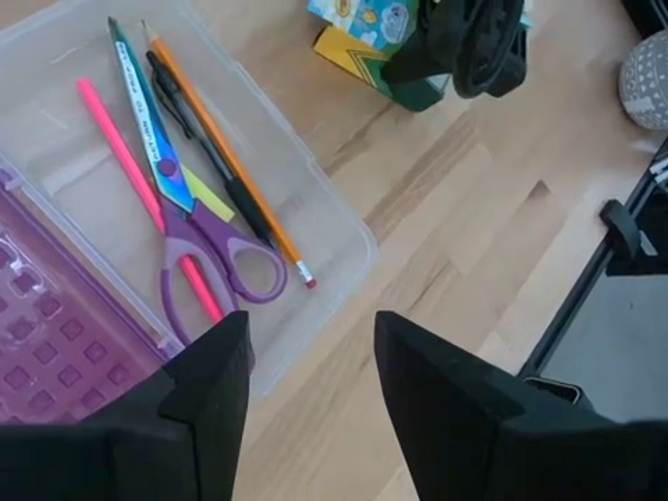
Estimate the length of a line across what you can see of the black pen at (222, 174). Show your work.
Physical size ≈ 13.2 cm
Edges: (147, 59), (269, 245)
Size in the image = sqrt((269 - 147)^2 + (245 - 59)^2) = 222 px
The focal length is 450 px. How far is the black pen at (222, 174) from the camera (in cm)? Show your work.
Distance from the camera = focal length * physical size / size in the image = 450 * 13.2 / 222 = 26.8 cm
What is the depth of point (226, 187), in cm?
27.1
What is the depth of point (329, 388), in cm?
29.2
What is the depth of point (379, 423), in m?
0.304
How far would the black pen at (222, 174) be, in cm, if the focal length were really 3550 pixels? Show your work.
Distance from the camera = focal length * physical size / size in the image = 3550 * 13.2 / 222 = 211.1 cm
